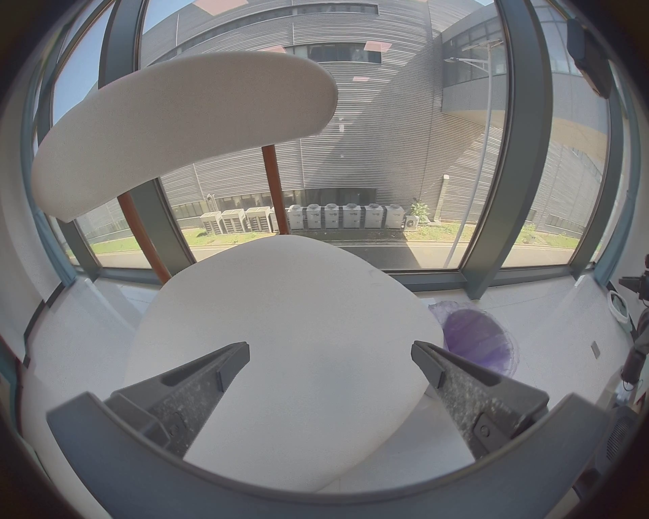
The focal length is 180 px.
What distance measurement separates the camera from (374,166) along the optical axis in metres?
0.54

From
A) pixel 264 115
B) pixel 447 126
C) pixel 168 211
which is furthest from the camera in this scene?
pixel 168 211

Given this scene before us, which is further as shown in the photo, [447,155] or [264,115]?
[447,155]

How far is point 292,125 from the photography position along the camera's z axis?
245 mm

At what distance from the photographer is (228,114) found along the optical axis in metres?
0.21

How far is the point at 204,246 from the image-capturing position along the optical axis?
0.80 metres

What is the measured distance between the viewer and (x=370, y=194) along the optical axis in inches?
23.64

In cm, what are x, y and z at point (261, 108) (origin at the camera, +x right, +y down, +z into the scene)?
(-10.0, -24.1, 21.6)

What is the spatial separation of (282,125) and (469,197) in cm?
70.7

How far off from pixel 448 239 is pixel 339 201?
0.49 m

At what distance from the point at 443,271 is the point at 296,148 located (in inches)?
32.18

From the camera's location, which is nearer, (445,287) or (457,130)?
(457,130)

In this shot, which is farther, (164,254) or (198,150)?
(164,254)

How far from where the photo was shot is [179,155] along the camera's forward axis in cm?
24.0

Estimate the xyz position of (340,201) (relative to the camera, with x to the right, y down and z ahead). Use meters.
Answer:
(0.061, -0.217, 0.630)

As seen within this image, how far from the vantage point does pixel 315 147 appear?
518mm

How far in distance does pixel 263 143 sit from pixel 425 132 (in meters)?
0.52

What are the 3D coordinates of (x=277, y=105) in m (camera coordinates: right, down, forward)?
(-0.073, -0.243, 0.216)

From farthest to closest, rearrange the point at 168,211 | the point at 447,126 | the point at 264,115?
the point at 168,211
the point at 447,126
the point at 264,115

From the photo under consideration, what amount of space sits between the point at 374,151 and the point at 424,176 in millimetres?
203

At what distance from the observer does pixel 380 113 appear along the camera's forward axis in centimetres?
42.7

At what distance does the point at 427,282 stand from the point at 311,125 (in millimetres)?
740

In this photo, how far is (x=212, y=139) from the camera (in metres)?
0.24
